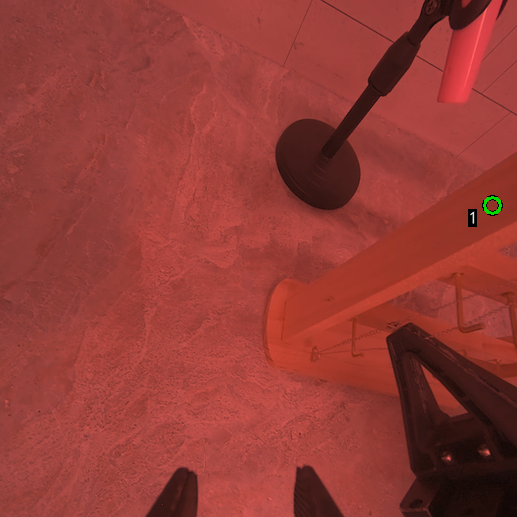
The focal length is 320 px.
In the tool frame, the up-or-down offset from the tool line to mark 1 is 0.054 meters up.
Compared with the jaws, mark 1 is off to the right.
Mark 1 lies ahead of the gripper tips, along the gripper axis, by 0.105 meters.
